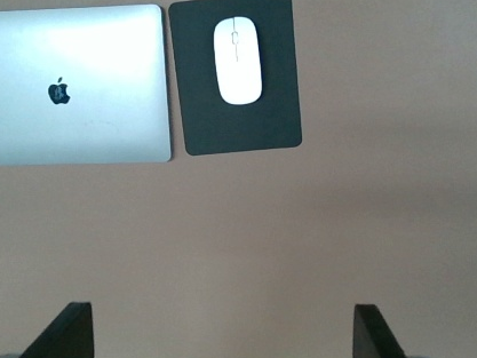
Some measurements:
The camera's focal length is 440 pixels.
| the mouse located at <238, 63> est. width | 59 millimeters. |
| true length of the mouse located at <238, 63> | 113 millimeters. |
